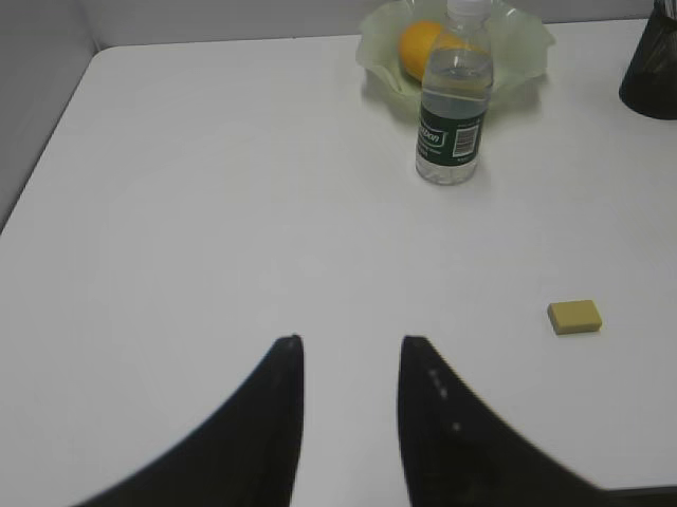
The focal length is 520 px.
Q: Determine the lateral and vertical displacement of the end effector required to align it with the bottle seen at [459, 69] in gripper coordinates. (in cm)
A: right: 9.2, up: 5.0
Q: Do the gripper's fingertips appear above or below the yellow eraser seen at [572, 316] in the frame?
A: below
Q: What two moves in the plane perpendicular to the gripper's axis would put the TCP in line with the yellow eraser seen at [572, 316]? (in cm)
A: right: 16.8, down: 11.8
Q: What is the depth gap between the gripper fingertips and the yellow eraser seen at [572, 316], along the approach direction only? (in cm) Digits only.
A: 24.0
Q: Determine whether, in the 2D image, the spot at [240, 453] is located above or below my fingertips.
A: below
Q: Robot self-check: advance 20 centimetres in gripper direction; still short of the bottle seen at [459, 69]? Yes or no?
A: yes
